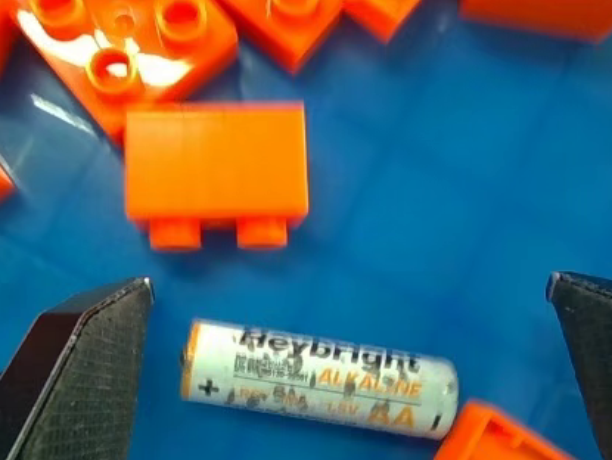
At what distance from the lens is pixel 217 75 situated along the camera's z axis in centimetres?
11.8

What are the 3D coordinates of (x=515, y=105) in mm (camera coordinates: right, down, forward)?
(43, -26, 126)

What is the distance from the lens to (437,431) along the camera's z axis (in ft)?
0.344

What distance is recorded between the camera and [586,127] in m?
0.127

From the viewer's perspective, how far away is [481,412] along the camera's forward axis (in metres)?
0.104

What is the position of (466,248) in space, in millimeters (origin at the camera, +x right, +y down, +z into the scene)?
(32, 4, 119)

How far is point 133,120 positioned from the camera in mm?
103

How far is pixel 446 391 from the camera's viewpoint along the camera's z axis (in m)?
0.105

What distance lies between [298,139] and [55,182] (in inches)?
1.92

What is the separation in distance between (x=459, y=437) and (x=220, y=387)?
0.144 ft

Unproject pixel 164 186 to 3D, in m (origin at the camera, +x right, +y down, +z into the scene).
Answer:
(-0.025, -0.008, 0.102)

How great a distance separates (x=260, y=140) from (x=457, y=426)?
0.209 ft

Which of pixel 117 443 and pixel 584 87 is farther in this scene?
pixel 584 87

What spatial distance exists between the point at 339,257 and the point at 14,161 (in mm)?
67

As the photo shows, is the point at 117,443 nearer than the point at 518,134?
Yes

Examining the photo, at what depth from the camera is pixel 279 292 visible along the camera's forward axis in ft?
0.368

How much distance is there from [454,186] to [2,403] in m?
0.092

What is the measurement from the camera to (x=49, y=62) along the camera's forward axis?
108 mm

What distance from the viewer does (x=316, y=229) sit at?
0.379 ft

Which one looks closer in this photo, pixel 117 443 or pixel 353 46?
pixel 117 443
